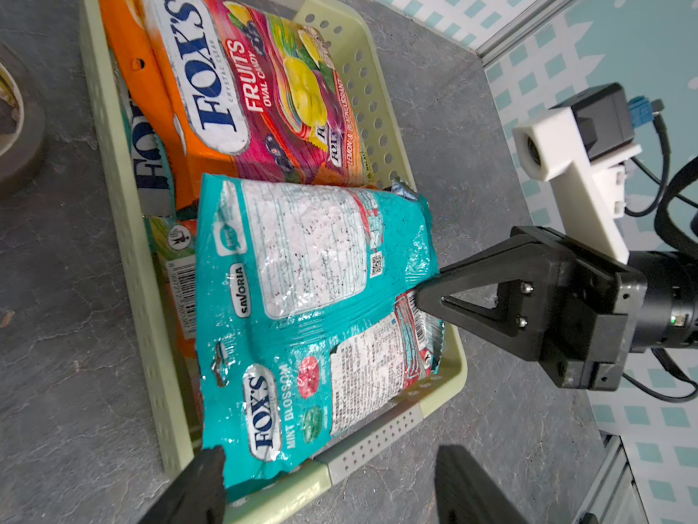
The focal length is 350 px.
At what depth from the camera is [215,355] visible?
0.141 meters

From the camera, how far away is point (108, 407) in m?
0.187

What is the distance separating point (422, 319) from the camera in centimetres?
22.9

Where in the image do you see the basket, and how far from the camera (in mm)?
(122, 194), 150 mm

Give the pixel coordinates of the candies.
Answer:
(232, 90)

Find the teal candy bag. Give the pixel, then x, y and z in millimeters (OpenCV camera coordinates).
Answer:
[297, 347], at (-24, 37, 159)

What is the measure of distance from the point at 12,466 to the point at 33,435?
0.014 metres

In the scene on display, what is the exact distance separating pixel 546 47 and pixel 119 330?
83.4 centimetres

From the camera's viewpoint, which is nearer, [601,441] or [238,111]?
[238,111]

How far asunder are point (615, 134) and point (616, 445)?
66.3cm

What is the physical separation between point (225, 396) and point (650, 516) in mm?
837

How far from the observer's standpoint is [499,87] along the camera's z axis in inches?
30.70

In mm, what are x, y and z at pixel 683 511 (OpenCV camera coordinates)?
(541, 383, 608)

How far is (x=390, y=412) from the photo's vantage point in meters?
0.225

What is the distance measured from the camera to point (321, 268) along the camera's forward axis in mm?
167

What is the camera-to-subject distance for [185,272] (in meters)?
0.165

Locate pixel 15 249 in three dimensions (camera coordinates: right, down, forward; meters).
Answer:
(-0.180, -0.006, 0.177)

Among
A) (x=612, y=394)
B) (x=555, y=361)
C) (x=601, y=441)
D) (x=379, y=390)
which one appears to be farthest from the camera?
(x=612, y=394)

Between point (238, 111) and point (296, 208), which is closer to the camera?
point (296, 208)

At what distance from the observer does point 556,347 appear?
21.7 cm
